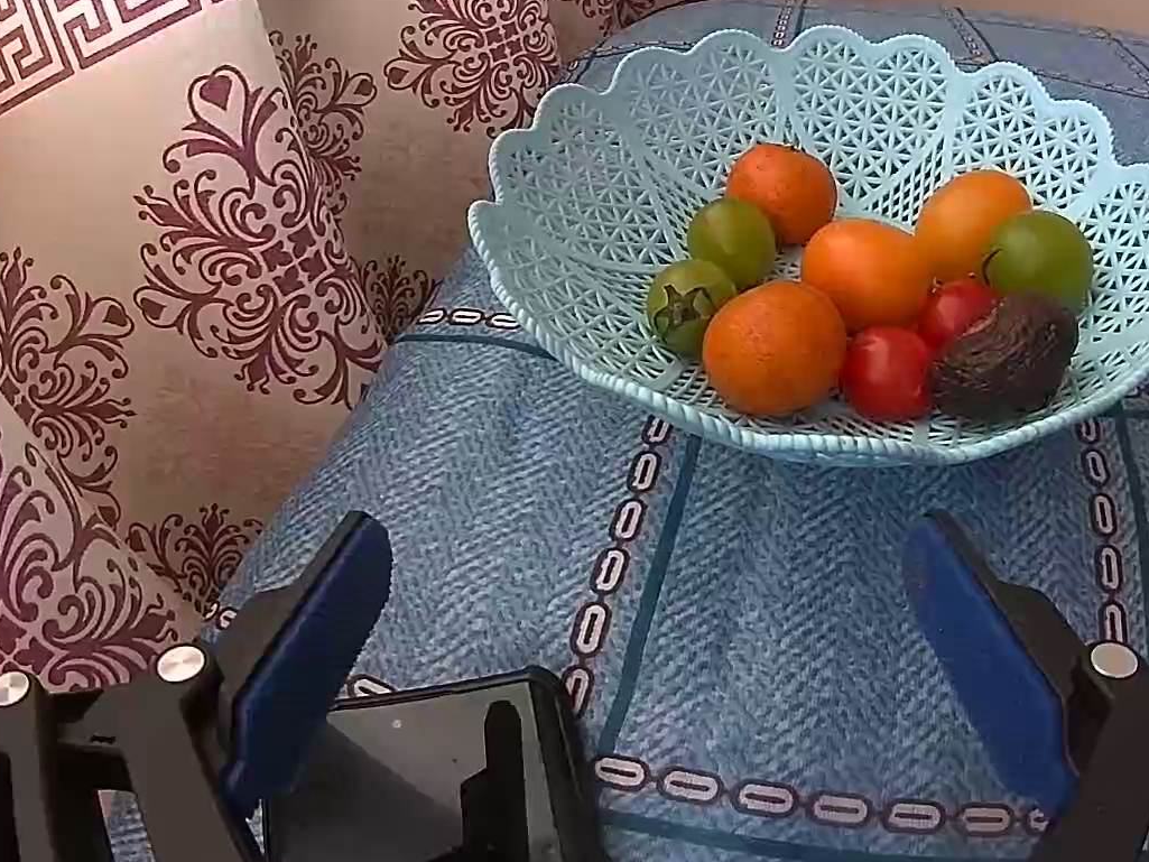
With respect to the blue checked cloth located at (814, 834), does the green tomato located at (689, 293) appear down or up in the frame? up
In which horizontal direction must the blue checked cloth located at (814, 834) be translated to be centred in the frame? left
The pale mint lattice basket located at (602, 186) is fixed in place. Closer to the camera or farther from it: which way does the blue checked cloth located at (814, 834) have to go to reach it? farther
Given that the pale mint lattice basket located at (602, 186) won't move, must the orange located at (776, 343) go left or right to reach it? left
